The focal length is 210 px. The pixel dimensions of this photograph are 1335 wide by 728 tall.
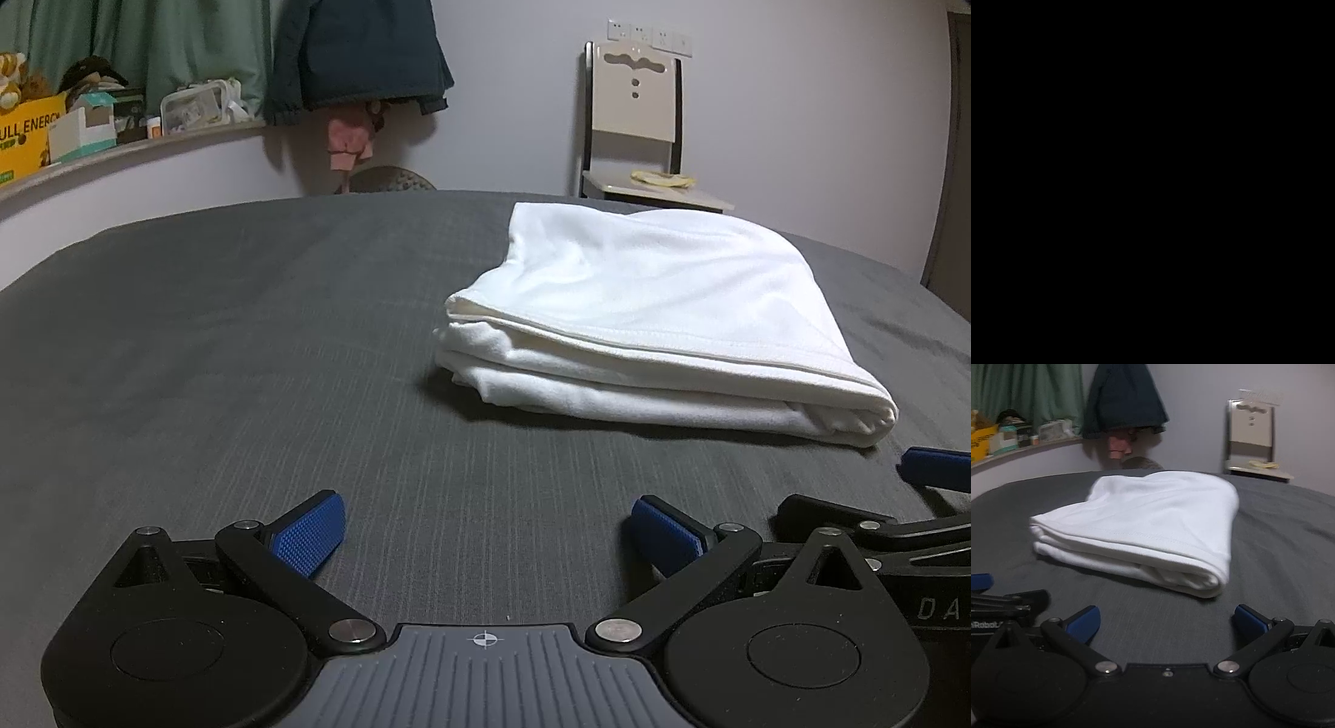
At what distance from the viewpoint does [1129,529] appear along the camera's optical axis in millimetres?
174

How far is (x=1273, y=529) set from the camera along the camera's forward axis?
0.26m

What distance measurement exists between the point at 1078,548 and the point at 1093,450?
1.66 metres

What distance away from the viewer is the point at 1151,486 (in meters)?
0.24

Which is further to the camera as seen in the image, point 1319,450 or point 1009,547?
point 1319,450

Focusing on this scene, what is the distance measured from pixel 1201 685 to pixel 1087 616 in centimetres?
8.6

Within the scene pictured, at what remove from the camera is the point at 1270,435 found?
1.31 m

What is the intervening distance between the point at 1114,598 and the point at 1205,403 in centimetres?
176.9

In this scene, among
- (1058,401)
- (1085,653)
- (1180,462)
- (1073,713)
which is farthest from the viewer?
(1180,462)

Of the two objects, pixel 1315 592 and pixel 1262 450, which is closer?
pixel 1315 592

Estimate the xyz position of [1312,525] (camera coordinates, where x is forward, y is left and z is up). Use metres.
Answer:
(0.268, -0.257, 0.037)

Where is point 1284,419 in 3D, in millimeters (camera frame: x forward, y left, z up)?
(1219, -1038, 1066)

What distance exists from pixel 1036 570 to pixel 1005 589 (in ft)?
0.15

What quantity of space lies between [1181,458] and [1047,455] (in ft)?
3.55

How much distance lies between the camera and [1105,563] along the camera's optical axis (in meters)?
0.18

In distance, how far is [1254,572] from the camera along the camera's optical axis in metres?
0.18

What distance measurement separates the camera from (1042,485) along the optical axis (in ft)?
2.02

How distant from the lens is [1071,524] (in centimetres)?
19.6

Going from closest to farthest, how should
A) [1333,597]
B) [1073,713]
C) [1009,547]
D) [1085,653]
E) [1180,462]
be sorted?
[1073,713] → [1085,653] → [1333,597] → [1009,547] → [1180,462]

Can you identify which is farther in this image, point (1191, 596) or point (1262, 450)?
point (1262, 450)

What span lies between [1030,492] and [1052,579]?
1.655 ft

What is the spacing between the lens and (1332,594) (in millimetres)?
144

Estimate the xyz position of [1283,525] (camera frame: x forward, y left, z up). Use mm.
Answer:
(274, -199, 35)
